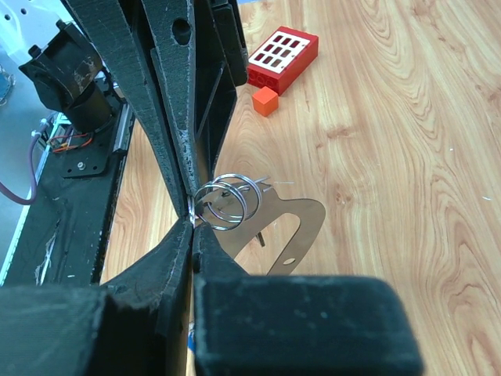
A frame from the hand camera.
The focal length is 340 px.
<question>Could you estimate how far the red block @ (286, 54) is from the fingertips of the gripper in cm?</question>
<answer>about 39 centimetres</answer>
